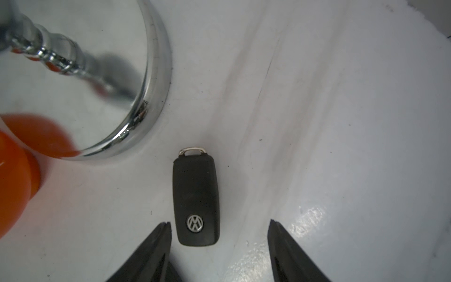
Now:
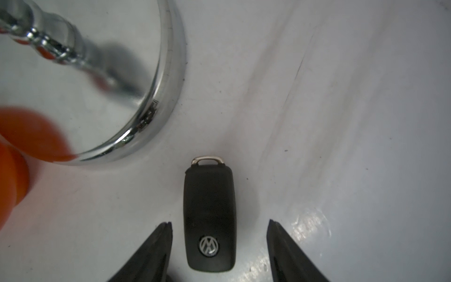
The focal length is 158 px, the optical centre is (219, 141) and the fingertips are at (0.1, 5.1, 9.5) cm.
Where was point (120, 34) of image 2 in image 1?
[114, 47]
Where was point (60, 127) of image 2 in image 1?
[66, 128]
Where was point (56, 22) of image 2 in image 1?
[60, 41]
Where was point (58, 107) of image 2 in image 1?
[64, 111]
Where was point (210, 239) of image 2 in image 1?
[196, 217]
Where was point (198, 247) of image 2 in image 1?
[186, 225]
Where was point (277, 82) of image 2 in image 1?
[250, 81]
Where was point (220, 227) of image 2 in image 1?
[204, 206]
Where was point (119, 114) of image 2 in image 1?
[115, 115]
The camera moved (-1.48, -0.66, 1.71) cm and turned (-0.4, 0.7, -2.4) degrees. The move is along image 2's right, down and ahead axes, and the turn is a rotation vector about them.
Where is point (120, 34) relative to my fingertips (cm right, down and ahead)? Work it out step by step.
Match in image 1: (114, 47)
Lens distortion: small
Without the rotation = (114, 47) rotated by (0.4, -0.7, 2.4) degrees = (115, 40)
Parallax in y = 40 - 34 = 6 px, too small to triangulate
Estimated depth ~ 9.9 cm
Right of the camera ~ -6.2 cm
Down from the camera ~ -6.2 cm
From the fingertips = (right, down, depth) - fingertips = (-6.2, -6.2, 9.9) - (0.1, 5.1, 9.5) = (-6.3, -11.3, 0.4) cm
Would the fingertips close on that exact spot? no
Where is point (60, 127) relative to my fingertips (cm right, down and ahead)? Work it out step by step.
Match in image 1: (66, 128)
Lens distortion: small
Without the rotation = (66, 128) rotated by (0.4, -0.7, 2.4) degrees = (63, 120)
Parallax in y = 120 - 127 = -7 px, too small to triangulate
Estimated depth ~ 10.4 cm
Right of the camera = (x - centre x) * depth / focal length = (60 - 219) * 10.4 / 158 = -10.5 cm
Down from the camera = (y - centre y) * depth / focal length = (127 - 141) * 10.4 / 158 = -0.9 cm
From the fingertips = (right, down, depth) - fingertips = (-10.5, -0.9, 10.4) - (0.1, 5.1, 9.5) = (-10.6, -6.0, 0.9) cm
Would the fingertips close on that exact spot? no
